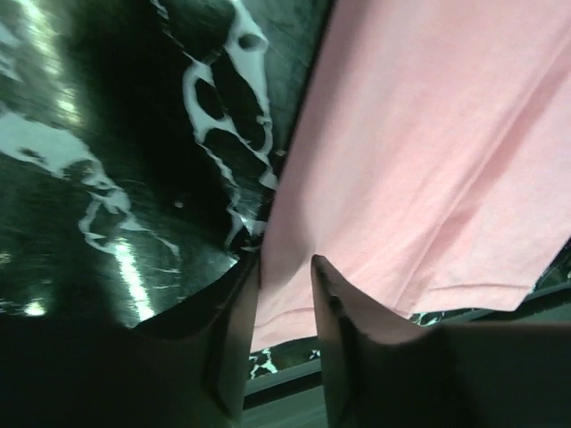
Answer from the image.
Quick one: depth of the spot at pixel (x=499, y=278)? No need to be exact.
It's 238 mm away.
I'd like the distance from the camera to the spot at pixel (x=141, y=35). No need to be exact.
It's roughly 86 mm from the lens.
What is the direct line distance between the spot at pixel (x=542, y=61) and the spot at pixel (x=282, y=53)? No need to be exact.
108 mm
